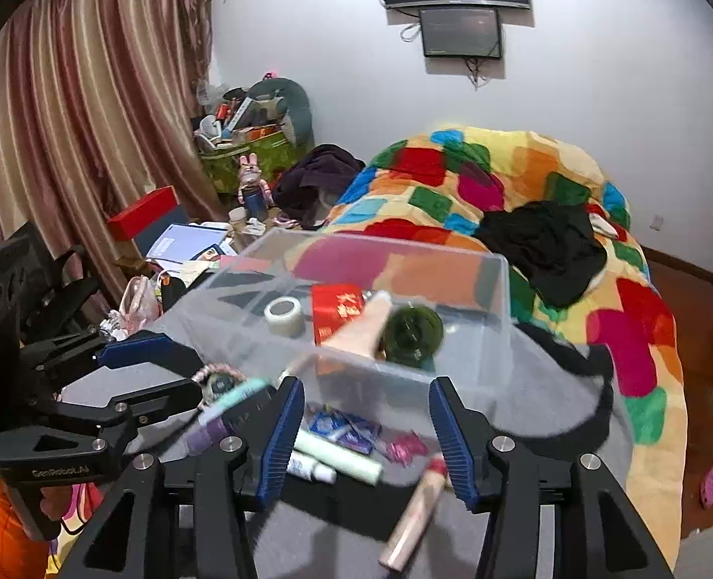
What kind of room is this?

A cluttered bedroom

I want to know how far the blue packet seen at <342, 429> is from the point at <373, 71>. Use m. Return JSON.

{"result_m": 1.802}

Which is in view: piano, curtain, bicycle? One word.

Curtain

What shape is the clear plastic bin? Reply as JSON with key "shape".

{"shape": "rectangular"}

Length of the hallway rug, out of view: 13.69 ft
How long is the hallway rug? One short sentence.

The hallway rug is 13.69 ft long.

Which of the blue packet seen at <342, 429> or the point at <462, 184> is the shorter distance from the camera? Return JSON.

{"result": "blue packet seen at <342, 429>"}

